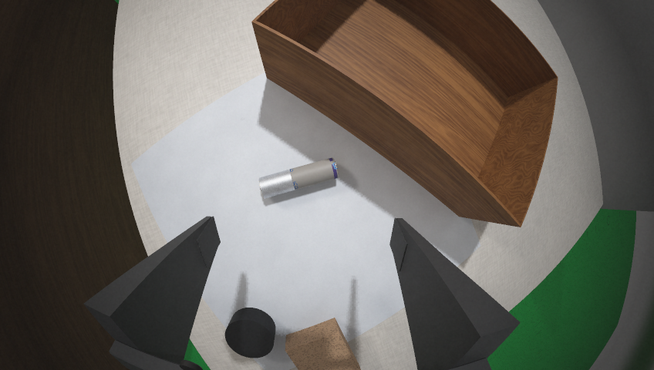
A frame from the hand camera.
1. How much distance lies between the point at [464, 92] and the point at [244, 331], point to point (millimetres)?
336 millimeters
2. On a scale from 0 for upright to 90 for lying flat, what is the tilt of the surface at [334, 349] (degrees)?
90°
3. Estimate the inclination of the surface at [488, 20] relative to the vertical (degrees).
0°
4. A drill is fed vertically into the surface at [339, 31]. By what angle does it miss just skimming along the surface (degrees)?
90°
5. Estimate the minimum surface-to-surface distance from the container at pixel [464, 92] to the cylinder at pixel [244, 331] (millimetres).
188 millimeters
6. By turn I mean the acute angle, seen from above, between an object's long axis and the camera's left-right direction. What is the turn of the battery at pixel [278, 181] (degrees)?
16°
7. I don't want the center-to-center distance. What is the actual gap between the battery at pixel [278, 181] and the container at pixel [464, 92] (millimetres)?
30 millimeters
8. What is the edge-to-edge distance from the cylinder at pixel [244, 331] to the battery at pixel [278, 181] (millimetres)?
109 millimeters
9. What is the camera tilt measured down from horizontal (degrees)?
83°
